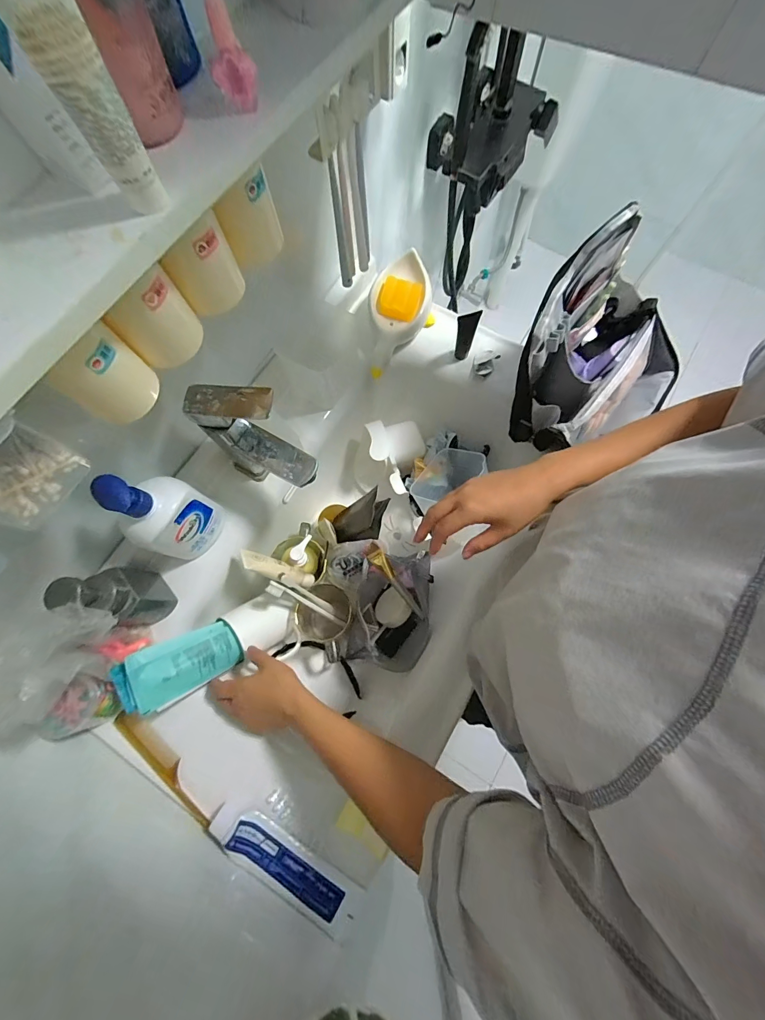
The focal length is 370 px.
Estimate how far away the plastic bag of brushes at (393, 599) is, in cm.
58.3
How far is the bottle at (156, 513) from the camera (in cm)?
43.7
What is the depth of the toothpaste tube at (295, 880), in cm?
41.4
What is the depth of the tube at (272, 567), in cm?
53.2
